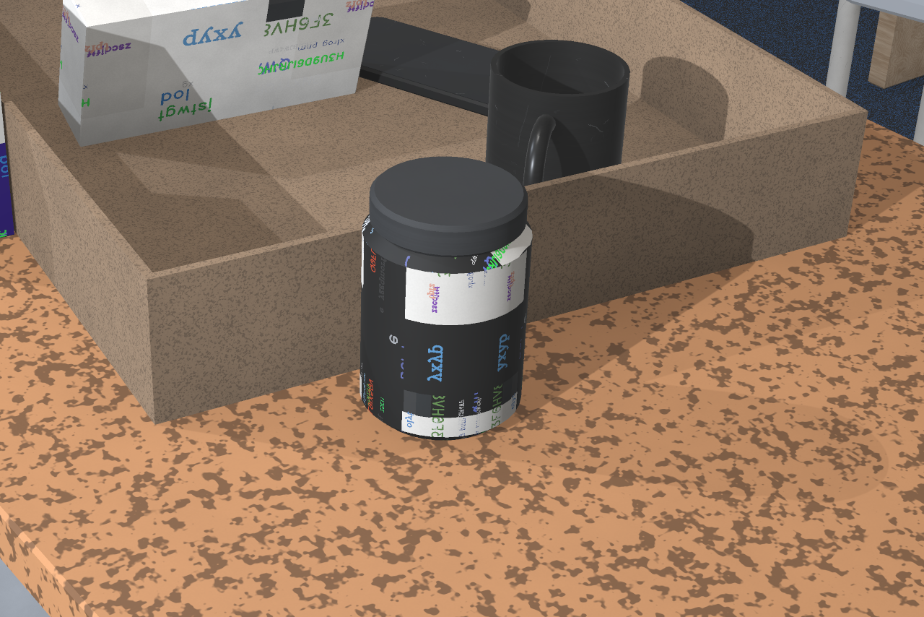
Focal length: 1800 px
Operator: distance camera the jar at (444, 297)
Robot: Estimated at 0.759 m.
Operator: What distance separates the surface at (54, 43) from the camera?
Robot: 1.154 m or so.
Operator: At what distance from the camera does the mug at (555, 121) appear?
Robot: Roughly 0.927 m.
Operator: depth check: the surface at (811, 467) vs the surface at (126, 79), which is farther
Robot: The surface at (126, 79), it's more distant.
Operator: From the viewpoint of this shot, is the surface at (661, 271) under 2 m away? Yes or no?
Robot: Yes.
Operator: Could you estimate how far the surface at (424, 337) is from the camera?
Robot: Looks like 0.770 m.
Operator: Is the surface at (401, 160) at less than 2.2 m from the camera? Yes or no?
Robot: Yes.
